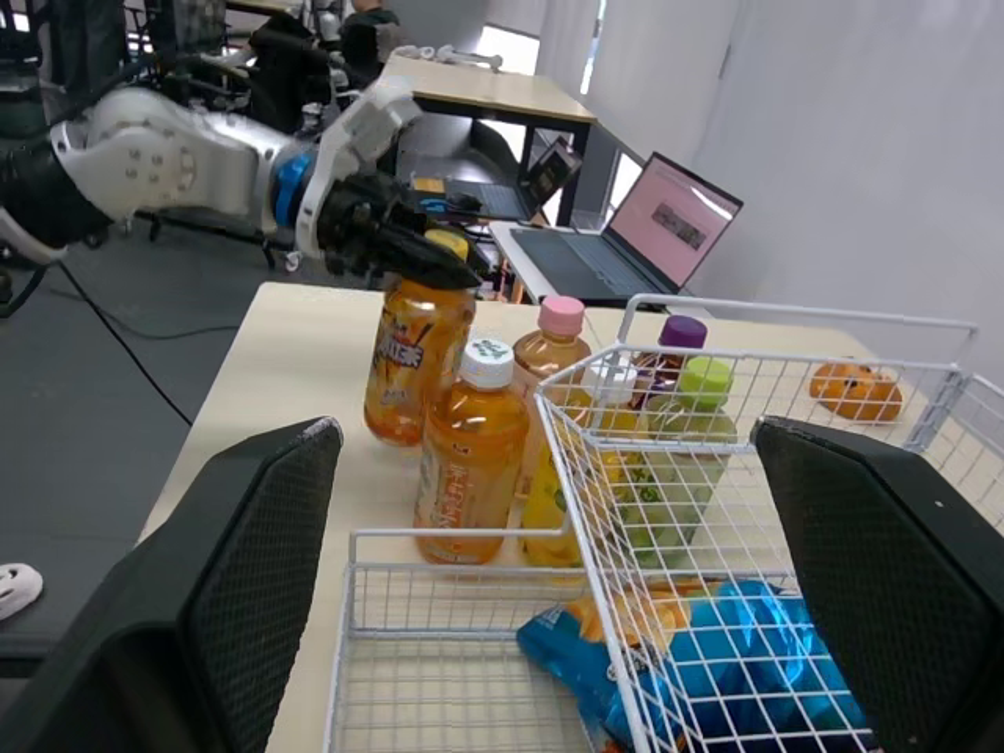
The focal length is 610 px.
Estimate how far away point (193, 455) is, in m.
0.477
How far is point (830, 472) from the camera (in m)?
0.082
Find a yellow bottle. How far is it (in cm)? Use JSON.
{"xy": [598, 403], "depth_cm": 34.5}
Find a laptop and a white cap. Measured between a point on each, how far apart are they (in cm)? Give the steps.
Laptop: at (675, 215), depth ~ 113.6 cm
White cap: at (487, 367), depth ~ 36.0 cm
Offset across the image ~ 45.3 cm
Depth offset = 113.6 - 36.0 = 77.6 cm
Total distance = sqrt(offset across the image**2 + depth offset**2) = sqrt(45.3**2 + 77.6**2) = 89.9 cm
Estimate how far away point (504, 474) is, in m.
0.390
